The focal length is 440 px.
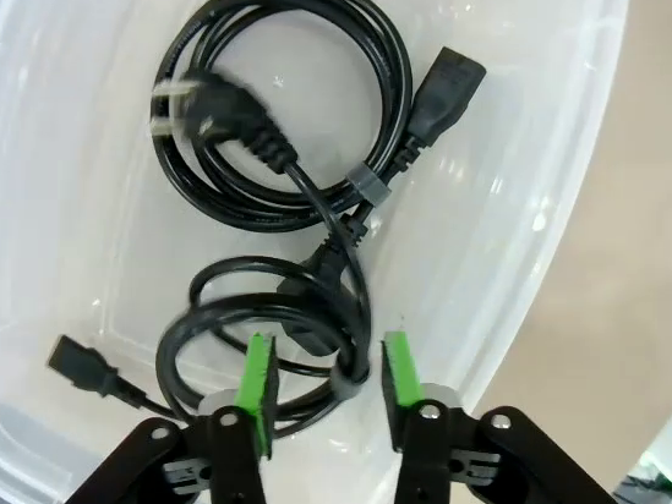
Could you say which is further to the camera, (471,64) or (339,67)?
(339,67)

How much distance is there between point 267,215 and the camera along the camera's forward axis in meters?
0.20

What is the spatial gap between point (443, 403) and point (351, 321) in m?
0.09

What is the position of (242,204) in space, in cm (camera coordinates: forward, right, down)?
(20.4, -4.3, -2.2)

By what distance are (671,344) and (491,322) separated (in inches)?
11.00

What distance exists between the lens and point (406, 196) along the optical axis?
0.795 ft

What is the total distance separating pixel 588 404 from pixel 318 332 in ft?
0.82

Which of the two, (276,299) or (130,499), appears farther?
(276,299)

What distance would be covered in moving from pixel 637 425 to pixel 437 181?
0.30 meters

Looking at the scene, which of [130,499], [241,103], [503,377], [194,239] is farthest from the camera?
[503,377]

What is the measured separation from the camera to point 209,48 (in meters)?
0.18

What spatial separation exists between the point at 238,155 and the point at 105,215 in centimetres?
8.1

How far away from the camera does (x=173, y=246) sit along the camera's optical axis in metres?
0.23

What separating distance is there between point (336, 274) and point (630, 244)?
217mm

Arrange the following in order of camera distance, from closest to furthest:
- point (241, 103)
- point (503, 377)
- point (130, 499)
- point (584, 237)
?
point (130, 499), point (241, 103), point (584, 237), point (503, 377)

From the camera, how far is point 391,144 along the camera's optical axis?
19.4 centimetres

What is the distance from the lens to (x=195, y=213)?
227mm

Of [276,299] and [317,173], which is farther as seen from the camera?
[317,173]

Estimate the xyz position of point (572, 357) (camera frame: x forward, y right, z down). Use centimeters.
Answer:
(28.6, 17.2, 7.7)

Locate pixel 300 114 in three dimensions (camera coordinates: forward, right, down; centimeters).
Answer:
(21.8, -1.8, -7.0)

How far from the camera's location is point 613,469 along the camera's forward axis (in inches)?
12.99

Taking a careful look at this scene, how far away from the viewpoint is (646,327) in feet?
0.94

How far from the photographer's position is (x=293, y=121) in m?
0.22
